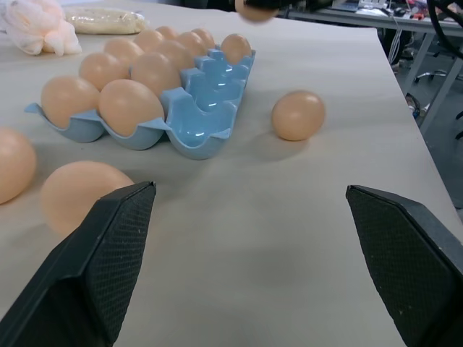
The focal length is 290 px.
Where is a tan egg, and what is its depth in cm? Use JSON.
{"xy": [298, 113], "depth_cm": 21.3}
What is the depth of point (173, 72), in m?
0.224
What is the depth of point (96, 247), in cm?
6.1
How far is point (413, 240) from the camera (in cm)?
6.7
